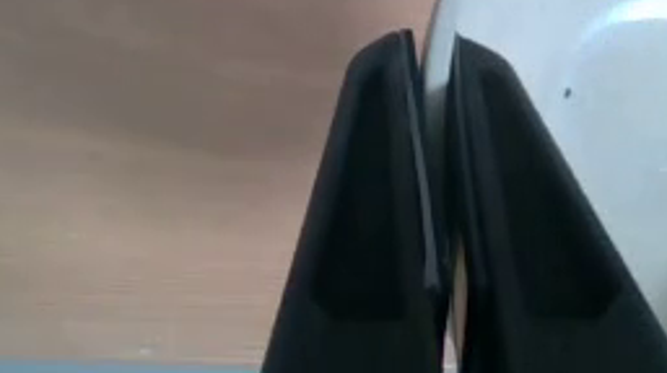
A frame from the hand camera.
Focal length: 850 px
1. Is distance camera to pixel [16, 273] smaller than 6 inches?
no
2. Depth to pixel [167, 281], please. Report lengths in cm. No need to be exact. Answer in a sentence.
Pixel [167, 281] lies at roughly 21 centimetres from the camera.
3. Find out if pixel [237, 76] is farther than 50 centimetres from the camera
no
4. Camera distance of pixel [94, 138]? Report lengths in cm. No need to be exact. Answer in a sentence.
Along the camera's viewing axis, pixel [94, 138] is 22 centimetres out.
